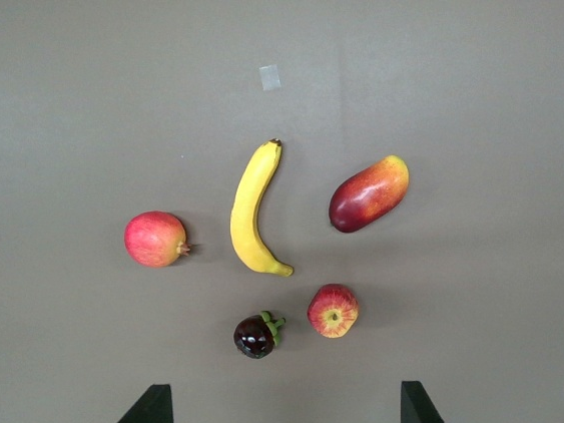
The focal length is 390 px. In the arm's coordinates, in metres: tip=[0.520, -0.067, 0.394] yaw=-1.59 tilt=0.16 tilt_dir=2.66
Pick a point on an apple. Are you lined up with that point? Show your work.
Apple: at (334, 308)
Where the gripper would land: (326, 223)
Offset right in the picture: about 0.011 m
Offset up in the picture: about -0.104 m
Picture right, in the arm's axes = (cos(yaw), sin(yaw)) = (cos(-1.59), sin(-1.59)) = (-0.019, -1.000)
Picture up, in the arm's axes = (-sin(yaw), cos(yaw)) = (1.000, -0.019)
Move = offset right * picture right + offset up * picture up = 0.011 * (-0.019, -1.000) + (-0.104) * (1.000, -0.019) = (-0.104, -0.009) m
Goal = tip + move = (0.520, -0.067) + (-0.104, -0.009) = (0.416, -0.076) m
Distance to move = sqrt((-0.104)^2 + (-0.009)^2) = 0.104 m
Lined up (within 0.02 m)? 0.104 >= 0.02, so no
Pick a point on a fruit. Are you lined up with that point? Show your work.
Fruit: at (376, 189)
Where the gripper would land: (326, 223)
Offset right in the picture: about 0.065 m
Offset up in the picture: about 0.052 m
Picture right, in the arm's axes = (cos(yaw), sin(yaw)) = (cos(-1.59), sin(-1.59)) = (-0.019, -1.000)
Picture up, in the arm's axes = (-sin(yaw), cos(yaw)) = (1.000, -0.019)
Move = offset right * picture right + offset up * picture up = 0.065 * (-0.019, -1.000) + 0.052 * (1.000, -0.019) = (0.051, -0.066) m
Goal = tip + move = (0.520, -0.067) + (0.051, -0.066) = (0.571, -0.133) m
Distance to move = sqrt(0.051^2 + (-0.066)^2) = 0.083 m
Lined up (within 0.02 m)? 0.083 >= 0.02, so no
